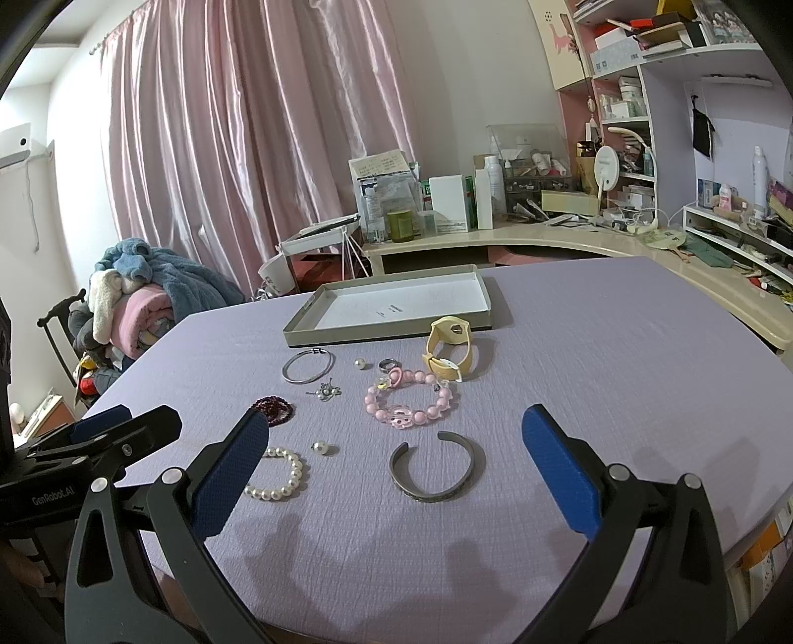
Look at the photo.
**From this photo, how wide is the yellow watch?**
The width across the yellow watch works out to 5.5 centimeters.

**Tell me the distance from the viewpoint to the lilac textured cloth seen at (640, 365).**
The lilac textured cloth seen at (640, 365) appears at a camera distance of 26.0 centimeters.

